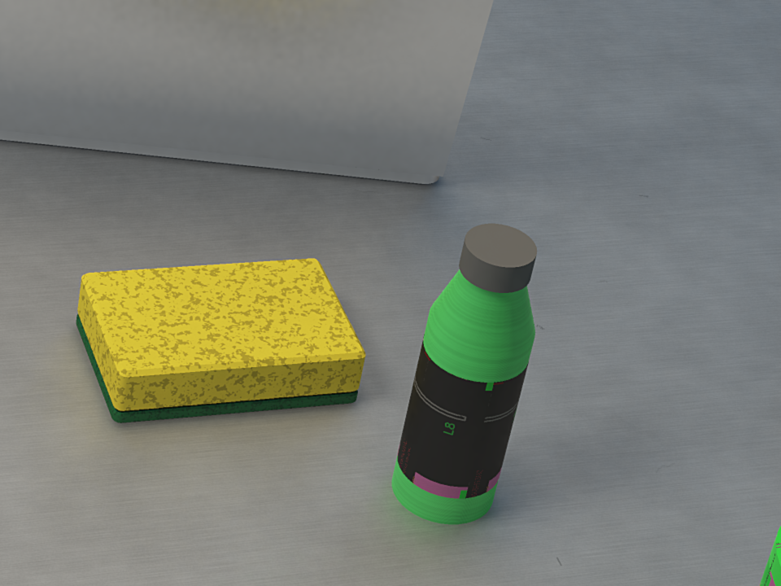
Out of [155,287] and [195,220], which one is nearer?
[155,287]

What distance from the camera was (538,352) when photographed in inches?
48.78

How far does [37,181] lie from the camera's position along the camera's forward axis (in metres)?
1.282

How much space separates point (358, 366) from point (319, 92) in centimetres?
17.3

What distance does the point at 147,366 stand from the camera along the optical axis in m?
1.135

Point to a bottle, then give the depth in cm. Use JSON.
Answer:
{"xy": [469, 380], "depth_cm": 108.3}

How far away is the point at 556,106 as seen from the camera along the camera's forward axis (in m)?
1.419

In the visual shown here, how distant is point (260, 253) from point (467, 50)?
5.47 inches

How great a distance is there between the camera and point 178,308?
1172mm

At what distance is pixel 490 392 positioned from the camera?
1.088 metres

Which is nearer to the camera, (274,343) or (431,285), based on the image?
(274,343)

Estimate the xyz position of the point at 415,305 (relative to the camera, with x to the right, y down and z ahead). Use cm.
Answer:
(1.2, 0.6, 125.3)

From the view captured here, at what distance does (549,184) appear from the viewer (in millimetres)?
1356

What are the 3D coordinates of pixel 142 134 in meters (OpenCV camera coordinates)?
(-0.123, -0.078, 1.302)

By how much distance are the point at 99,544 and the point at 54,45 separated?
0.283 meters

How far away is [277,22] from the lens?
1.246 m

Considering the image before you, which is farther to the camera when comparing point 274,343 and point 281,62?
point 281,62

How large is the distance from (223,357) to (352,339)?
6.2cm
